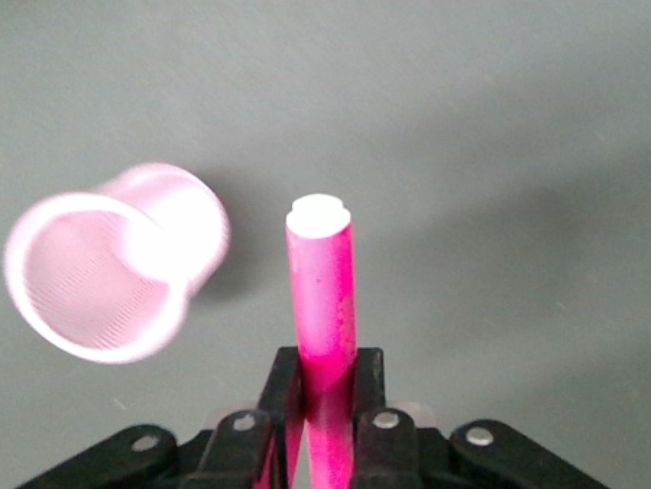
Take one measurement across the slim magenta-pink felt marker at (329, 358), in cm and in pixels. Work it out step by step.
Actual size: about 1.4 cm
Edge pixels: (301, 361), (356, 356)
Size in the image = sqrt((356 - 301)^2 + (361 - 356)^2) = 55 px
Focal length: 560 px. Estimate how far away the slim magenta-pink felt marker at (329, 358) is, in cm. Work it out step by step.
Distance from the camera = focal length * actual size / size in the image = 560 * 1.4 / 55 = 14.3 cm
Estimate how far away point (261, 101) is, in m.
0.36
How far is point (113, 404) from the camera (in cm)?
41.4
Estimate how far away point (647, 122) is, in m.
0.35
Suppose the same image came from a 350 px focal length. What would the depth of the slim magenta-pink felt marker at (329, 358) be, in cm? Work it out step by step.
Distance from the camera = focal length * actual size / size in the image = 350 * 1.4 / 55 = 8.9 cm
